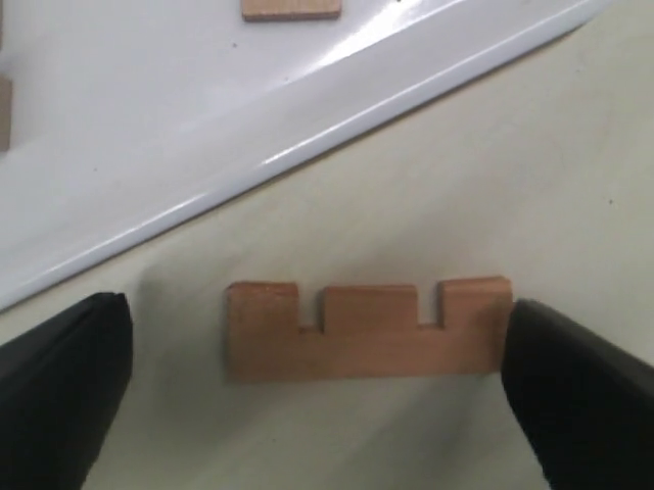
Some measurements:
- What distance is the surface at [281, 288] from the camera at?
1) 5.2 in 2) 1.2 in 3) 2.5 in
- 1)
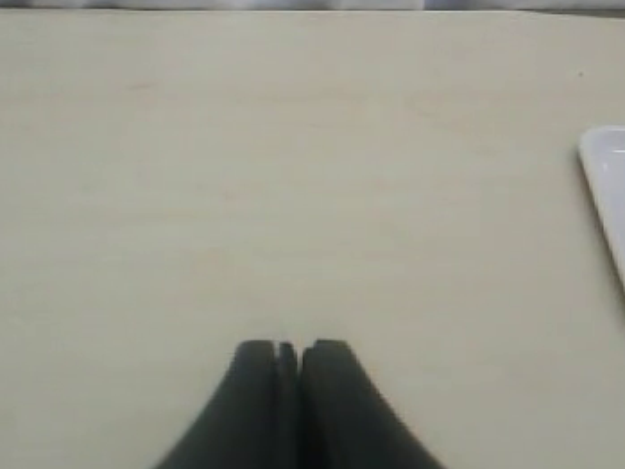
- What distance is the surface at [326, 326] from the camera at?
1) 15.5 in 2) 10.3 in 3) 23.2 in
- 1)
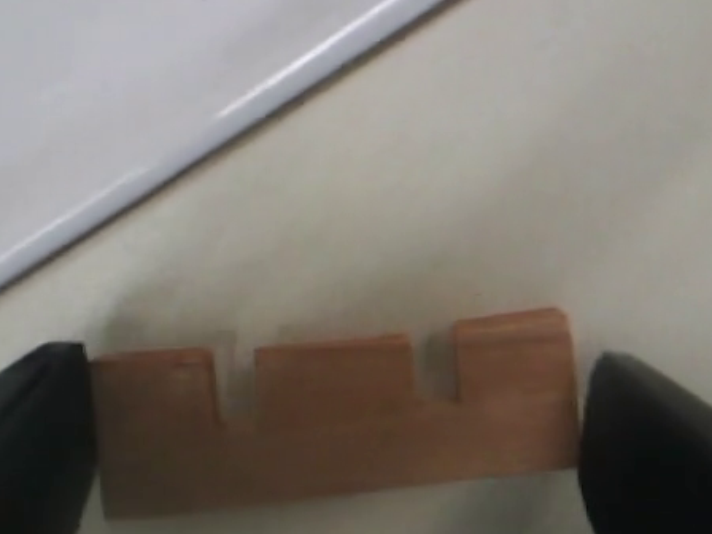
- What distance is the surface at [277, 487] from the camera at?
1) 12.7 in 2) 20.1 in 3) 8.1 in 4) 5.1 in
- 4)
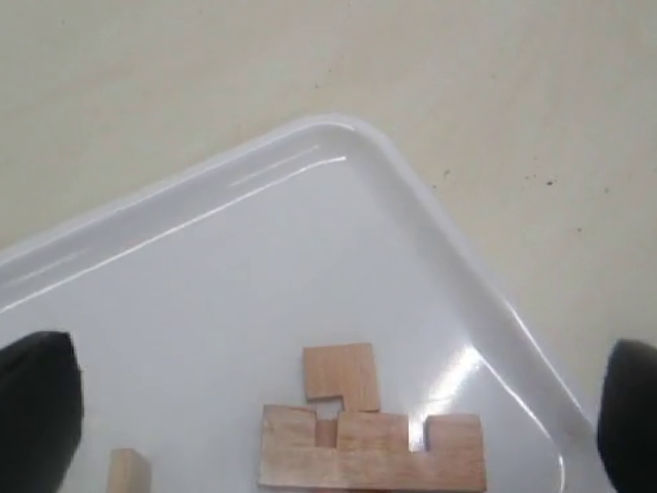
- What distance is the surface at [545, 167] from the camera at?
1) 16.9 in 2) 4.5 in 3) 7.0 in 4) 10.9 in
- 4)
